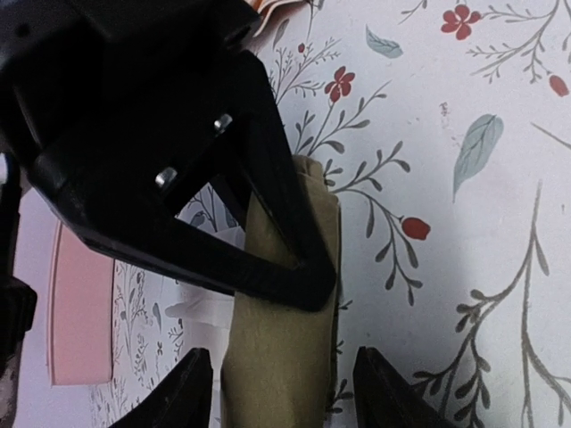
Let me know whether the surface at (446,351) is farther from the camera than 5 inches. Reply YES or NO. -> NO.
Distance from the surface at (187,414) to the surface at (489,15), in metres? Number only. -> 0.170
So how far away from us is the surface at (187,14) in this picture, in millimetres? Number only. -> 60
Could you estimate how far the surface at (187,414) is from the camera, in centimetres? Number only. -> 6.9
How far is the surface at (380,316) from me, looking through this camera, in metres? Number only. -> 0.096
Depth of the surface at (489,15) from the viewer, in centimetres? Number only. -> 8.2
